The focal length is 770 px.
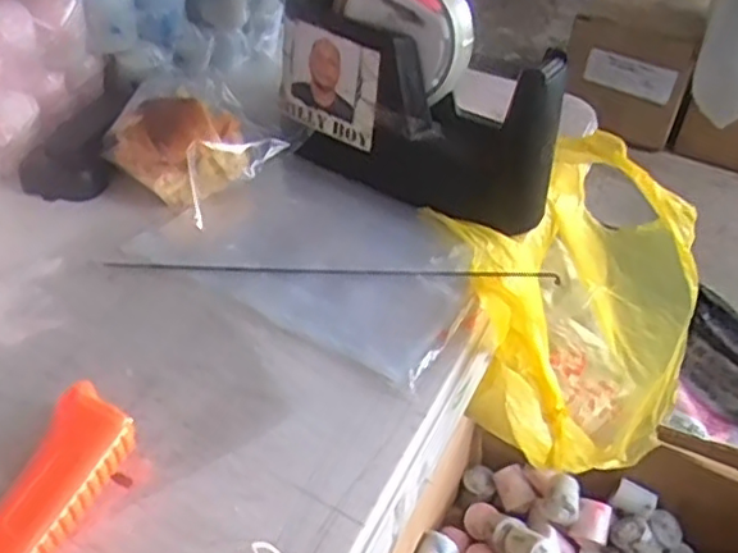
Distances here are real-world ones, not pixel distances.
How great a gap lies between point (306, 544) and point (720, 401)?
1.11 m

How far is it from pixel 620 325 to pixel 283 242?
245mm

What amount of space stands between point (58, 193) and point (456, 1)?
26.6 cm

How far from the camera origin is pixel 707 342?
1221 mm

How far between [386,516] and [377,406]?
5.2 centimetres

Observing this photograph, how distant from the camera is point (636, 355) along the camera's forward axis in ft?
1.77

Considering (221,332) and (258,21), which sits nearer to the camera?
(221,332)

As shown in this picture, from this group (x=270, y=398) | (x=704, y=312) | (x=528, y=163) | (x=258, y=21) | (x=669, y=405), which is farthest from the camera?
(x=704, y=312)

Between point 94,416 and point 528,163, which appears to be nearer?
point 94,416

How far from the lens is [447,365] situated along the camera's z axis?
383mm

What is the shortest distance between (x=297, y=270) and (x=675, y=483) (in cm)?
55.9

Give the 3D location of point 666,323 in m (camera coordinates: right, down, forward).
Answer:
(0.194, 0.030, 0.503)

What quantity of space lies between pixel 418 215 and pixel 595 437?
0.679 ft

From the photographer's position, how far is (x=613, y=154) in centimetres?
46.9

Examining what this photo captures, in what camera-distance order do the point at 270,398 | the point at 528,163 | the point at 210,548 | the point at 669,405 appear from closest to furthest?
the point at 210,548 < the point at 270,398 < the point at 528,163 < the point at 669,405

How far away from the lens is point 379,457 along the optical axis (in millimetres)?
338

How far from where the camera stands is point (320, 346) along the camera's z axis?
382mm

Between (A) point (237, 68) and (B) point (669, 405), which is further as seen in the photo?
(A) point (237, 68)

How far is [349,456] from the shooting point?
33.6cm

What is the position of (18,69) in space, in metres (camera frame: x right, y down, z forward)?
(-0.217, -0.128, 0.479)

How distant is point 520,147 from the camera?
0.45 metres

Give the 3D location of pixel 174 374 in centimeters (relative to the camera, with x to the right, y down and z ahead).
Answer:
(-9.2, 4.6, 36.6)

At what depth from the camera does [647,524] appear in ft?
2.61
